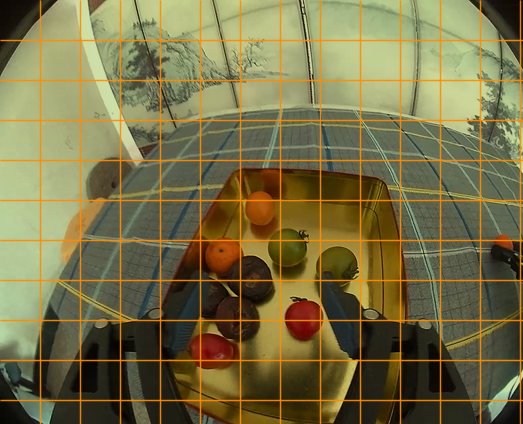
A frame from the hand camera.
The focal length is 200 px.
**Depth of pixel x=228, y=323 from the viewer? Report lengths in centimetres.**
13.9

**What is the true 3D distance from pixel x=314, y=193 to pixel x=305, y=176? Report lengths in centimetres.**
2.6

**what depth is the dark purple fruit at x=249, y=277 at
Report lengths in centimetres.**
16.6

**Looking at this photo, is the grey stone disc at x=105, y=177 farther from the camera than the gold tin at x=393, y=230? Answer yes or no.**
Yes

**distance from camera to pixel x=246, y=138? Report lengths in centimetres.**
39.8

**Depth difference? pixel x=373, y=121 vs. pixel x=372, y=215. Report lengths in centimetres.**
18.8

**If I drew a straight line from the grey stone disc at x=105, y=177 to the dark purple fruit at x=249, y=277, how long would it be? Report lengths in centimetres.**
158.5

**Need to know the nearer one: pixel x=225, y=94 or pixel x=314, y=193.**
pixel x=314, y=193

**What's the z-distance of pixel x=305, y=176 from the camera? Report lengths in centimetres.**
21.6

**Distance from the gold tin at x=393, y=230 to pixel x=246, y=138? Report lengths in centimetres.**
34.2

